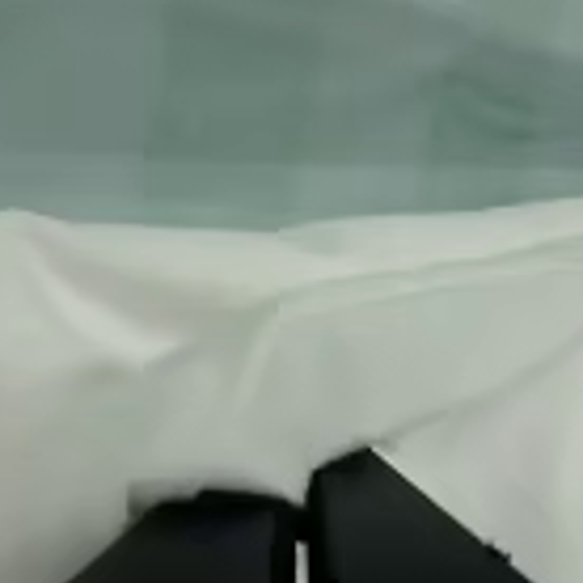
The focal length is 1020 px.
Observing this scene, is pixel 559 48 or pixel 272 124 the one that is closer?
pixel 272 124

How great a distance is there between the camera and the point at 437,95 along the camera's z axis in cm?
24.9

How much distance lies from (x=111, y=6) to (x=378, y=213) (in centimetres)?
8.6

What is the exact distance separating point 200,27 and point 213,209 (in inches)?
1.50

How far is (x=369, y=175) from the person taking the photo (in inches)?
9.56

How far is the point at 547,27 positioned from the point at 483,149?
0.037m

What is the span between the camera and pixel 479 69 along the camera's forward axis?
0.837ft

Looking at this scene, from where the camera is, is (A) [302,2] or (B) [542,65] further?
(B) [542,65]

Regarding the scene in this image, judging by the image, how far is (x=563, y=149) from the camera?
284 mm

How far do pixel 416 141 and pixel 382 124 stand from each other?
0.040 feet

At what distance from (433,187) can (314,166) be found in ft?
0.130

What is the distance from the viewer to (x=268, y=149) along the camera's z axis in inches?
8.76

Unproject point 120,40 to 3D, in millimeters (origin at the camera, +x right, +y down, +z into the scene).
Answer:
(-33, -48, 195)

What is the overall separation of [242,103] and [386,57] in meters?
0.041

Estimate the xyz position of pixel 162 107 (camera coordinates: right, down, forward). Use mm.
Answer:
(-26, -37, 204)

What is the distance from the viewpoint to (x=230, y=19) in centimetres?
20.8

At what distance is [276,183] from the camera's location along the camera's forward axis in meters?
0.227

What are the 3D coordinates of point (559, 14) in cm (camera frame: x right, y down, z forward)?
(7.1, -7.3, 26.7)

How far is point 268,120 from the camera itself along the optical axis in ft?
0.723

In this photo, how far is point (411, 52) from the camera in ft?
0.787

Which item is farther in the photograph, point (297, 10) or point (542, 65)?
point (542, 65)
